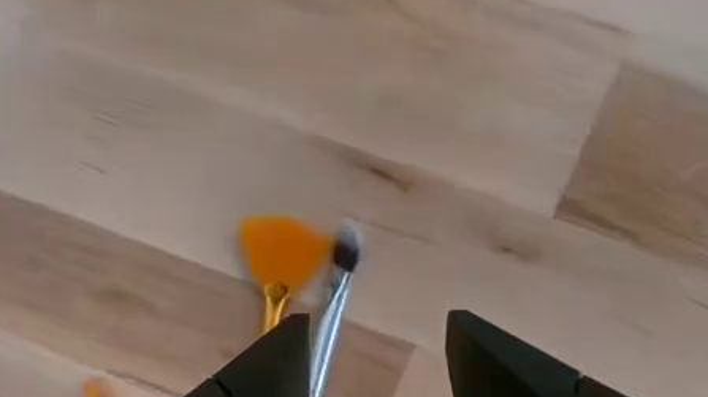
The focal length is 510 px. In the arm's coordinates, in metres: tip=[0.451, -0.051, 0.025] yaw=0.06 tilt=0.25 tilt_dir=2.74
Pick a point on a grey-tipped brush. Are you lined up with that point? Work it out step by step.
Grey-tipped brush: pixel (336, 296)
Spot straight below the gripper: (401, 288)
Gap right in the picture ≈ -0.017 m
Gap up in the picture ≈ -0.003 m
Picture right, in the arm's axes = (cos(yaw), sin(yaw)) = (cos(0.06), sin(0.06)) = (0.998, 0.060)
Picture up, in the arm's axes = (-sin(yaw), cos(yaw)) = (-0.060, 0.998)
Move = gap right * picture right + gap up * picture up = -0.017 * (0.998, 0.060) + (-0.003) * (-0.060, 0.998) = (-0.017, -0.004) m
New position = tip + move = (0.451, -0.051) + (-0.017, -0.004) = (0.434, -0.055) m
Distance to move = sqrt((-0.017)^2 + (-0.004)^2) = 0.017 m
Lined up (within 0.02 m)? 0.017 < 0.02, so yes
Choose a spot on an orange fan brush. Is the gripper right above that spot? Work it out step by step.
Orange fan brush: pixel (282, 250)
Spot straight below the gripper: (401, 288)
Gap right in the picture ≈ -0.032 m
Gap up in the picture ≈ 0.009 m
Picture right, in the arm's axes = (cos(yaw), sin(yaw)) = (cos(0.06), sin(0.06)) = (0.998, 0.060)
Picture up, in the arm's axes = (-sin(yaw), cos(yaw)) = (-0.060, 0.998)
Move = gap right * picture right + gap up * picture up = -0.032 * (0.998, 0.060) + 0.009 * (-0.060, 0.998) = (-0.032, 0.007) m
New position = tip + move = (0.451, -0.051) + (-0.032, 0.007) = (0.419, -0.044) m
Distance to move = sqrt((-0.032)^2 + 0.007^2) = 0.033 m
Lined up (within 0.02 m)? 0.033 >= 0.02, so no
